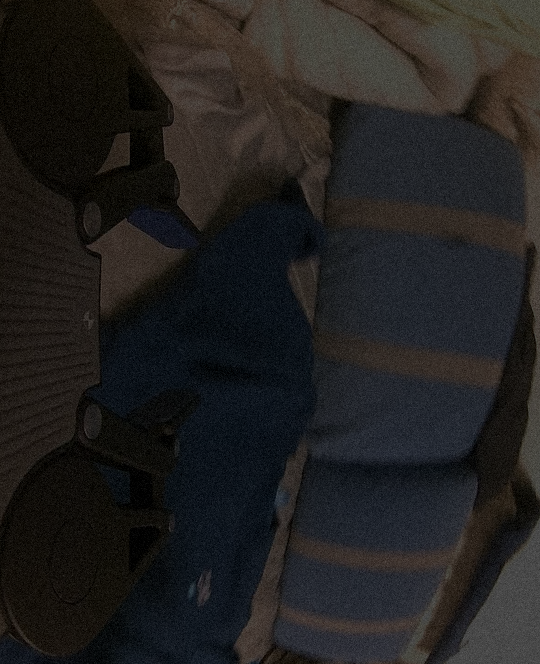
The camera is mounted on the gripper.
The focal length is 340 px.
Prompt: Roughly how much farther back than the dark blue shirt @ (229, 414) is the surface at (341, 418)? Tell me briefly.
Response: Roughly 0.149 metres farther from the camera.

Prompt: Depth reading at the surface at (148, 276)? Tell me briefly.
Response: 0.277 metres or so.

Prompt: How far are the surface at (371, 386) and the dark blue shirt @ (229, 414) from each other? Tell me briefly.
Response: My estimate is 0.232 metres.

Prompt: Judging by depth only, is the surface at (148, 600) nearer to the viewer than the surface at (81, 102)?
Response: No

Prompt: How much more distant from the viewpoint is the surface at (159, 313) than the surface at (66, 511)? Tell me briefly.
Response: The surface at (159, 313) is farther by 0.218 metres.

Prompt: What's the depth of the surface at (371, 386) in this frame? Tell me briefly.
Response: It's 0.488 metres away.

